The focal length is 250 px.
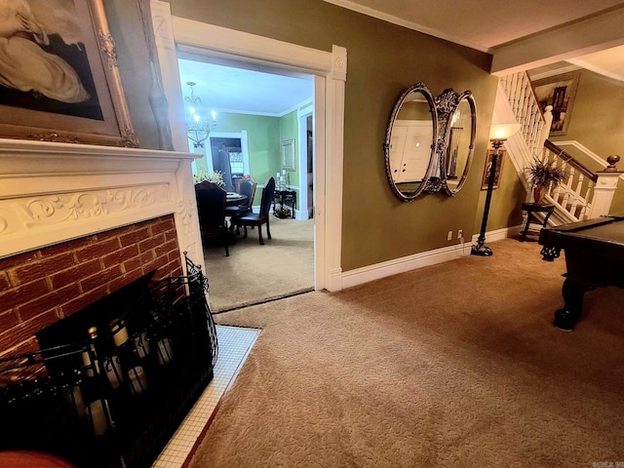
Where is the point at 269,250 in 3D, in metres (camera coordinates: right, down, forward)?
(-0.66, 0.25, 3.85)

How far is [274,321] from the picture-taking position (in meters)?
2.09

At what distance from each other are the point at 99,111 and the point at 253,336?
5.44 ft

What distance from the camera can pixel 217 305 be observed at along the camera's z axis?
2.31 meters

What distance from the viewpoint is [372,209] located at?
8.59 feet

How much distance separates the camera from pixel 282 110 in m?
6.33

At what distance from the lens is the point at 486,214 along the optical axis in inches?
140

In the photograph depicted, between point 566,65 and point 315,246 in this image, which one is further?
point 566,65

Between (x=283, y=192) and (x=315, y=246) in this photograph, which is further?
(x=283, y=192)

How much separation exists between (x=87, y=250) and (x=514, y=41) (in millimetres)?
4181

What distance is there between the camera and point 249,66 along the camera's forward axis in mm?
1905

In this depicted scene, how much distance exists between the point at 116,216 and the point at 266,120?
635cm

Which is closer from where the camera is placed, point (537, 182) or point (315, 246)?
point (315, 246)

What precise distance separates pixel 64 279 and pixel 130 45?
4.17 ft

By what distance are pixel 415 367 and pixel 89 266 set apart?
1.89 metres

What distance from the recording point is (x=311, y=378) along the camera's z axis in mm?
1525

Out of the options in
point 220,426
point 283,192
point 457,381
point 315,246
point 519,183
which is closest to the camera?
point 220,426

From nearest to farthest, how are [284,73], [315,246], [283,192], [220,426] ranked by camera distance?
[220,426]
[284,73]
[315,246]
[283,192]

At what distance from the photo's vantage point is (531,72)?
15.7 ft

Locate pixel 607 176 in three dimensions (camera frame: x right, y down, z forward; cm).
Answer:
(413, -80, 343)

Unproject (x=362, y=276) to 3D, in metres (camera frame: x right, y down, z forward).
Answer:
(0.56, 0.47, 2.72)

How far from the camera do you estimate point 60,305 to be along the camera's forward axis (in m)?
1.00

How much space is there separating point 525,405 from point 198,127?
6002 mm
